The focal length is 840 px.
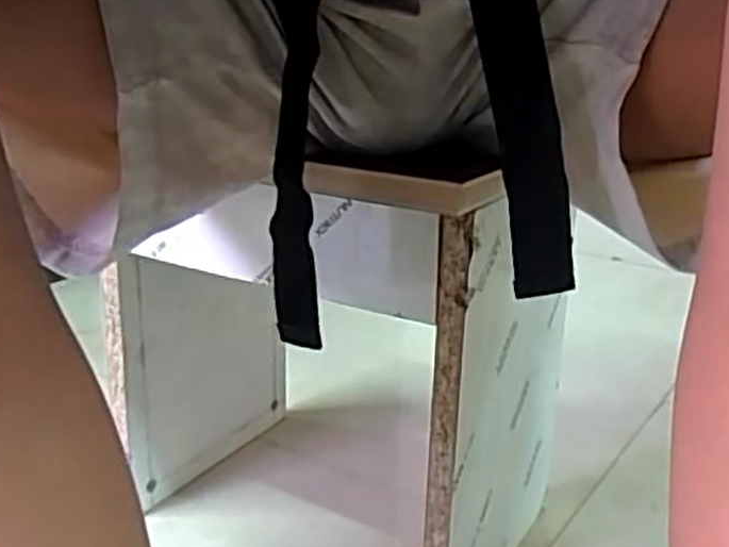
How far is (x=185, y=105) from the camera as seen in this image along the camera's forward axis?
1.399 feet

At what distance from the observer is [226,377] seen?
77.8cm

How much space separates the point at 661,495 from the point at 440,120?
0.435 metres

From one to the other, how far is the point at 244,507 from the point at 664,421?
17.69 inches

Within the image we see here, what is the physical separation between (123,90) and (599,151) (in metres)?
0.235

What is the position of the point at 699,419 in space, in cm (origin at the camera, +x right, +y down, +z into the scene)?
(10.6, 4.6, 25.9)

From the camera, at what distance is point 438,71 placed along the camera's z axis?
18.01 inches

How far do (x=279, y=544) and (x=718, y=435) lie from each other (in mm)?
479

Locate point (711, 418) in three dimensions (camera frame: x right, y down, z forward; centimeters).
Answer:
(10.8, 4.5, 25.3)

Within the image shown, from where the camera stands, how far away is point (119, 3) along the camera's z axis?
380mm

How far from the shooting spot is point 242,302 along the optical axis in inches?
29.06

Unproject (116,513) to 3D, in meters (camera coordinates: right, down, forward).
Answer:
(-0.084, 0.082, 0.298)

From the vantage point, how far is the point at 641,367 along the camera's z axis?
996 mm

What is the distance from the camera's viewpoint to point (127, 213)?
435 mm

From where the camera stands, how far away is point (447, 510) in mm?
528

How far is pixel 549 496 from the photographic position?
0.730 metres

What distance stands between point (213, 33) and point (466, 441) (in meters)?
0.283

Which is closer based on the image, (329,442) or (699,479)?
(699,479)

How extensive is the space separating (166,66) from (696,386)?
11.20 inches

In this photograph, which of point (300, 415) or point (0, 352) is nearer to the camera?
point (0, 352)
